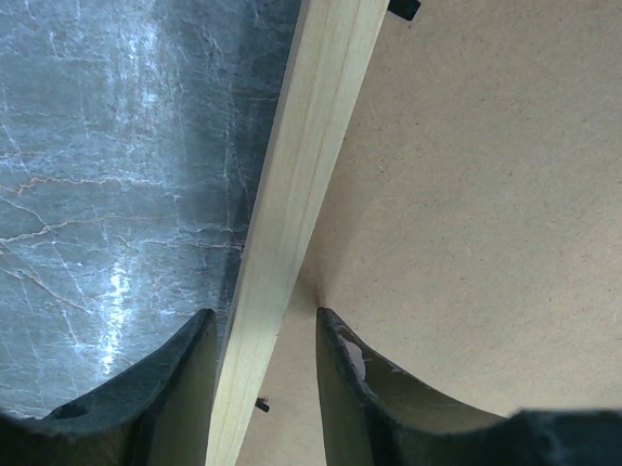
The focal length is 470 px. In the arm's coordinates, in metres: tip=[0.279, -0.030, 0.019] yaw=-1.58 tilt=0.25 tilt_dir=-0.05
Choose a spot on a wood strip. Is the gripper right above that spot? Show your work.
Wood strip: at (338, 26)
Spot straight below the gripper: (264, 319)
Gap right in the picture: about 0.016 m
Gap up in the picture: about 0.085 m
Picture right, in the arm's axes = (cos(yaw), sin(yaw)) = (cos(-1.58), sin(-1.58)) = (-0.009, -1.000)
Picture up, in the arm's axes = (-sin(yaw), cos(yaw)) = (1.000, -0.009)
Move = gap right * picture right + gap up * picture up = 0.016 * (-0.009, -1.000) + 0.085 * (1.000, -0.009) = (0.085, -0.017) m
Goal = tip + move = (0.279, -0.030) + (0.085, -0.017) = (0.364, -0.047) m
Distance to move = sqrt(0.085^2 + (-0.017)^2) = 0.087 m
Lined up (within 0.02 m)? 0.087 >= 0.02, so no
